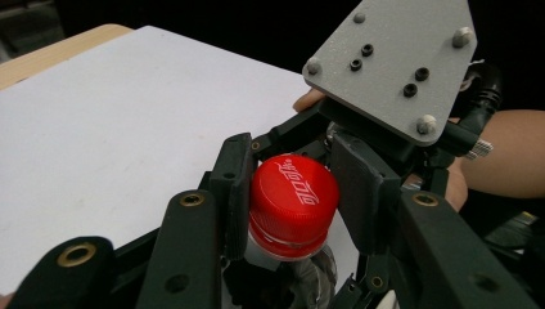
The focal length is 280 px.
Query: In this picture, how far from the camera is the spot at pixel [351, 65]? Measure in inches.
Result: 5.1 inches
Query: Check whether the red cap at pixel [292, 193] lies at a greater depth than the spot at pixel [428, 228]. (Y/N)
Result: Y
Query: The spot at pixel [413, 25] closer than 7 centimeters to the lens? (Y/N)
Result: N
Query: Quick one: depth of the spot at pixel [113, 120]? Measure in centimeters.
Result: 36.0 centimeters
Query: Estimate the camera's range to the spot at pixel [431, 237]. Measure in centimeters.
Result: 6.0 centimeters
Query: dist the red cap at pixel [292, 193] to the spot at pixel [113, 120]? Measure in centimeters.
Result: 34.5 centimeters
